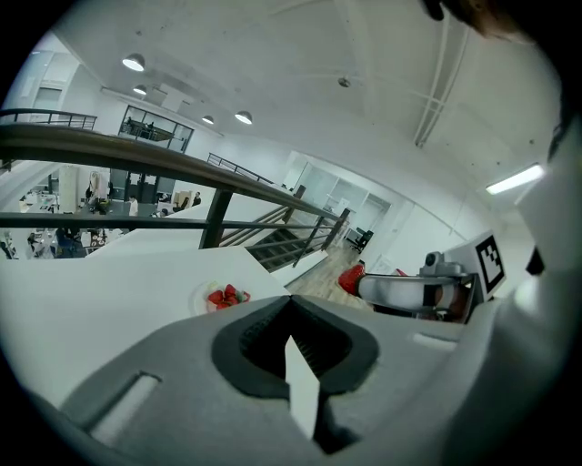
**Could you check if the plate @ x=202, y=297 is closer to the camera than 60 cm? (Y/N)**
Y

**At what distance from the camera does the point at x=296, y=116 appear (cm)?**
360.5 cm

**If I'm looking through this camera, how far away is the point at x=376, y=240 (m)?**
4.225 m

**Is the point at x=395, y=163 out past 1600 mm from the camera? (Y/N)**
Y

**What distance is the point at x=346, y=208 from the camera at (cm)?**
324.4 cm

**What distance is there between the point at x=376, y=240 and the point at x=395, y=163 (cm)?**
257.9 cm

